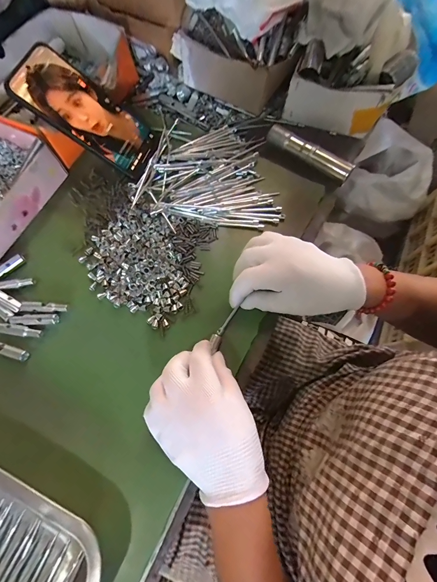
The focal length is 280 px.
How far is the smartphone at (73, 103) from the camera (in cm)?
33.9
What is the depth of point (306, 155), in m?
0.361
